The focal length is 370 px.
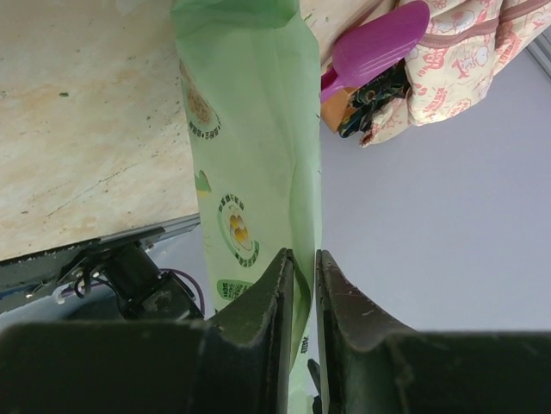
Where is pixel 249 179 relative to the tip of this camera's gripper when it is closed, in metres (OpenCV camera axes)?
(-0.023, -0.031, 0.007)

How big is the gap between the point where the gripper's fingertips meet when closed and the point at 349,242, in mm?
680

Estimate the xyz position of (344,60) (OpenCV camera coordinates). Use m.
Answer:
(0.079, -0.165, 0.415)

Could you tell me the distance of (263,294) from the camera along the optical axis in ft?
0.319

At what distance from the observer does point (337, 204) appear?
0.807 meters

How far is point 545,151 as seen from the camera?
71.7 cm

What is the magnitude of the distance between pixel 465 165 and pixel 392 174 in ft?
0.502

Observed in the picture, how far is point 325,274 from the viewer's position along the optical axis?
10.8 cm

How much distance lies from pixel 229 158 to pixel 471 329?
0.806 m

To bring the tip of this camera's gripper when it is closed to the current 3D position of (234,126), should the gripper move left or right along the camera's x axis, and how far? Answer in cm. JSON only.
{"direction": "left", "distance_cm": 2.8}

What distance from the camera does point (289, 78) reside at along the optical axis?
13.7 cm

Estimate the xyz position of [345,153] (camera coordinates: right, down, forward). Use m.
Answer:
(0.152, -0.114, 0.794)

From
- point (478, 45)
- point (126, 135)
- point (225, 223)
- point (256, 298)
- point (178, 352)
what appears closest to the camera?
point (178, 352)

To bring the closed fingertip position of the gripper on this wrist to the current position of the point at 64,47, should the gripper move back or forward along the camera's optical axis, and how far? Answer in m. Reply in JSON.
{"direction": "forward", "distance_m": 0.031}

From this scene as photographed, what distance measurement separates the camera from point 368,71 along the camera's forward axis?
41.2 centimetres

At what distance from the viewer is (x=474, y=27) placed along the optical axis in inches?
16.52

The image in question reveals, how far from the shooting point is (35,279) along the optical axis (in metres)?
0.423

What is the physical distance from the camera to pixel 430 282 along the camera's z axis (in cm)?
78.2

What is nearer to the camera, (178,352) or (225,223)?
(178,352)

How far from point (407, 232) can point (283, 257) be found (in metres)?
0.714

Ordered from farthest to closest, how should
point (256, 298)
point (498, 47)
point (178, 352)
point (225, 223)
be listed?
point (498, 47) > point (225, 223) > point (256, 298) > point (178, 352)

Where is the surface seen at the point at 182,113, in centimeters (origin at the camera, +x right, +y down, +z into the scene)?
(-7.8, -7.9, 32.3)

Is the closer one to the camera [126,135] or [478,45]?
[126,135]

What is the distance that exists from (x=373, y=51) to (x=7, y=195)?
1.168ft

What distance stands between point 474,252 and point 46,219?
2.490 ft

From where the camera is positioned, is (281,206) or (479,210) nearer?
(281,206)

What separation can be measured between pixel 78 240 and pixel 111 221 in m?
0.039
